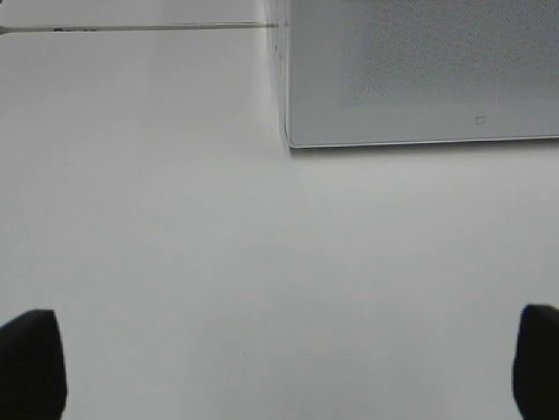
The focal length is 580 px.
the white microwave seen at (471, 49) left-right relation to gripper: Right
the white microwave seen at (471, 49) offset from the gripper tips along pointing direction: 35.1 cm
